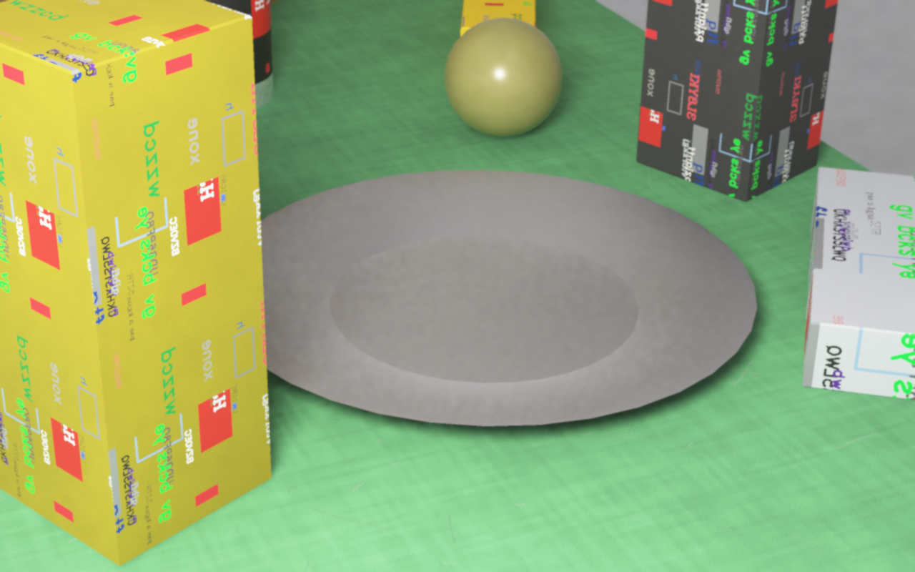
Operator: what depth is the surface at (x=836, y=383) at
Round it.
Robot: It's 71 cm away.
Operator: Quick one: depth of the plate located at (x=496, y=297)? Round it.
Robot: About 77 cm.
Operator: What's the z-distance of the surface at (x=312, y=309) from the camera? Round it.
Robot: The surface at (x=312, y=309) sits about 75 cm away.
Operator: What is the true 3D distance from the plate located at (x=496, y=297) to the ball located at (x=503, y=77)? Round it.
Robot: Around 18 cm.
